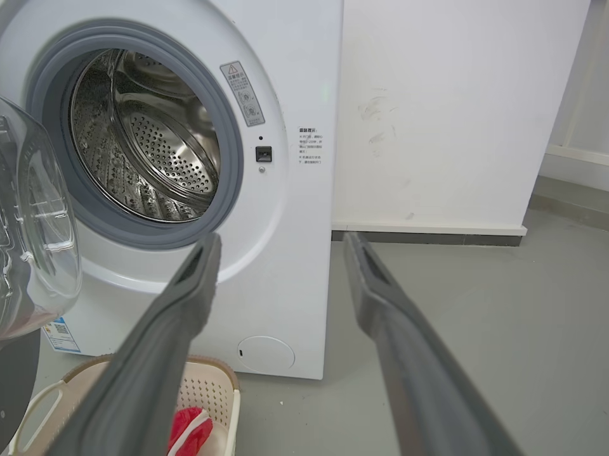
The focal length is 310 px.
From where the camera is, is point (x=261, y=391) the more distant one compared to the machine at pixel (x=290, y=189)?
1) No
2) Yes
2
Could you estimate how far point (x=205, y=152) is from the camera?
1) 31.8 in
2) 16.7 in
1
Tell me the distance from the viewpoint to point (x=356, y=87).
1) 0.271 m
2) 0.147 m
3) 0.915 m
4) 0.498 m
3
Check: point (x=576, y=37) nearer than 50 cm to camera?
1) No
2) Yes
1
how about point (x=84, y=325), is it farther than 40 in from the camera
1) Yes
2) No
2
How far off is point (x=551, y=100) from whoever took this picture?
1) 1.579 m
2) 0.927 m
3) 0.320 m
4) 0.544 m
2
